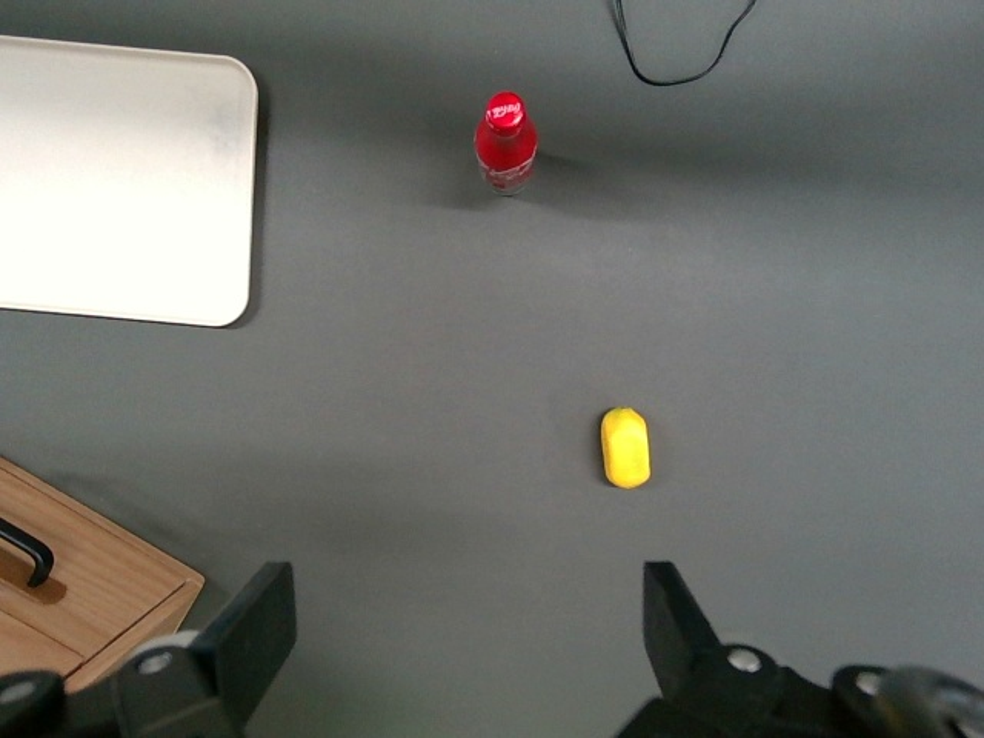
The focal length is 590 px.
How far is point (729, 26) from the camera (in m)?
0.580
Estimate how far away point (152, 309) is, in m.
0.612
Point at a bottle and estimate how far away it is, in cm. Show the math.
Position in the image: (503, 134)
Opposite edges: (476, 151), (535, 135)
Apparent size = √((535 − 476)² + (151 − 135)²) = 61 px
Real size ≈ 4.8 cm
Depth = focal length × real size ÷ apparent size = 590 × 4.8 ÷ 61 = 46.4 cm
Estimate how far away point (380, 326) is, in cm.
61.3
